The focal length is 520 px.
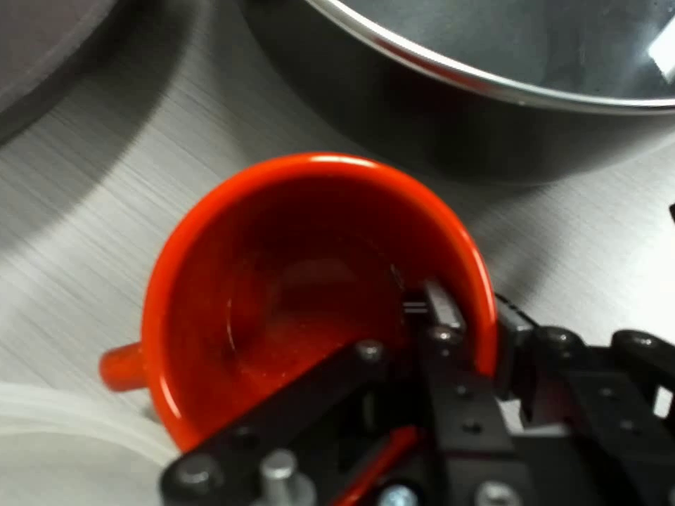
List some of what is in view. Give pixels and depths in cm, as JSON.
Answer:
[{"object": "red mug", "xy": [313, 280], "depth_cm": 21.2}]

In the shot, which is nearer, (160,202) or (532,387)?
(532,387)

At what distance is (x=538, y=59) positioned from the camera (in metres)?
0.251

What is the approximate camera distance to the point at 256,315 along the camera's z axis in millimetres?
208

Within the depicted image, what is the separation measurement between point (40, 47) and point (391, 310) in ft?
0.668

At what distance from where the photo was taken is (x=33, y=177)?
24.4cm

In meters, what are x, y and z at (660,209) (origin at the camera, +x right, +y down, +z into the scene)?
(0.153, -0.021, 0.239)

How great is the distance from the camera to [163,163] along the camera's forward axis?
245 millimetres

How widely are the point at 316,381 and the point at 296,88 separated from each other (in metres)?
0.139

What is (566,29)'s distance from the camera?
0.254m

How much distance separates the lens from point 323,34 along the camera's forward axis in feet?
0.484

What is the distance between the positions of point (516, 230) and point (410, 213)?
0.344 feet

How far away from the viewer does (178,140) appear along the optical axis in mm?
247

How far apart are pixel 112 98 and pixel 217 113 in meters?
0.051

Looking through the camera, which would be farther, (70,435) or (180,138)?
(180,138)

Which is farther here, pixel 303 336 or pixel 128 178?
pixel 128 178

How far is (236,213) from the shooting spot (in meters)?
0.155

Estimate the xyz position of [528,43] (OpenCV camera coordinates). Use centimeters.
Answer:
(9.5, -10.4, 25.3)
